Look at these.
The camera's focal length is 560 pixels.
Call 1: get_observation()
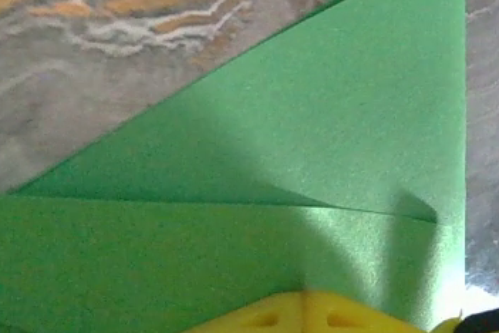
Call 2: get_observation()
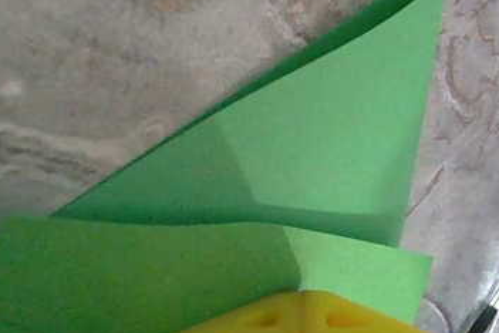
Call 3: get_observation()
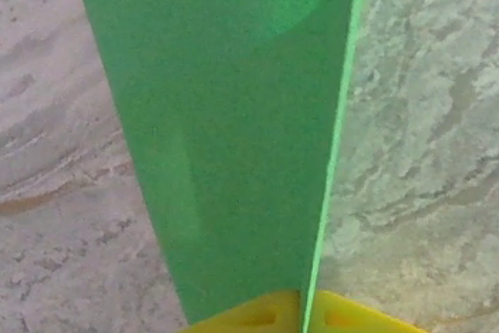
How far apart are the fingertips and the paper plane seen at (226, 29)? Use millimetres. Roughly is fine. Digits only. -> 53
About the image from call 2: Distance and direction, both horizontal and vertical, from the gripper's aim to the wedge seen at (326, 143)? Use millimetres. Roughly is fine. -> right by 4; up by 30
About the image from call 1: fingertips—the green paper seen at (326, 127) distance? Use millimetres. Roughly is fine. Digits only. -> 34
